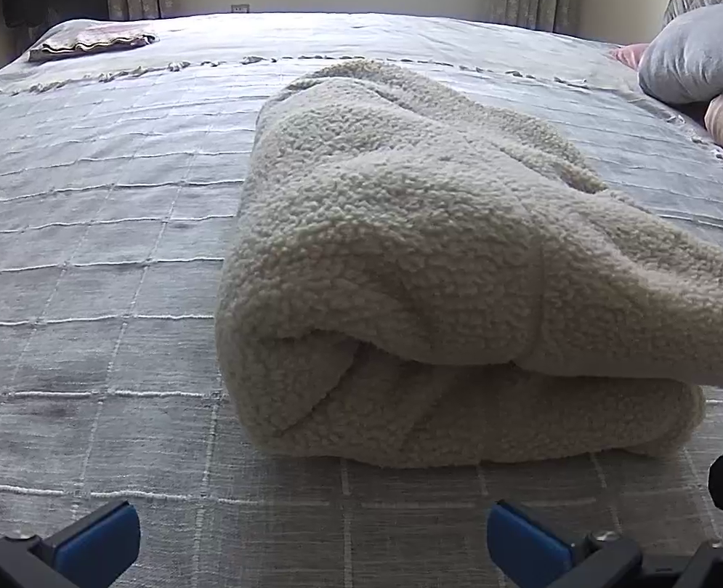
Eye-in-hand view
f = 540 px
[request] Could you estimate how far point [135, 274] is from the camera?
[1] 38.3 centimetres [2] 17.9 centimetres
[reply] [1]
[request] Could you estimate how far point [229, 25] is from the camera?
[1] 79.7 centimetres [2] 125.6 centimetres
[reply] [2]
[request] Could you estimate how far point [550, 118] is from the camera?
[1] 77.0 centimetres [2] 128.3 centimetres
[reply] [1]
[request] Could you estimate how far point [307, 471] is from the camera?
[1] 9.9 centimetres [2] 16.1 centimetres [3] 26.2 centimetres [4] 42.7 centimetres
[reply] [3]
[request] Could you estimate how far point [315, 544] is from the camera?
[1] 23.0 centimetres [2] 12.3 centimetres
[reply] [1]
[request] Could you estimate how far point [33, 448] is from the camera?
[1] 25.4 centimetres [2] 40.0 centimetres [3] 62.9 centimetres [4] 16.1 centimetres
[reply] [1]
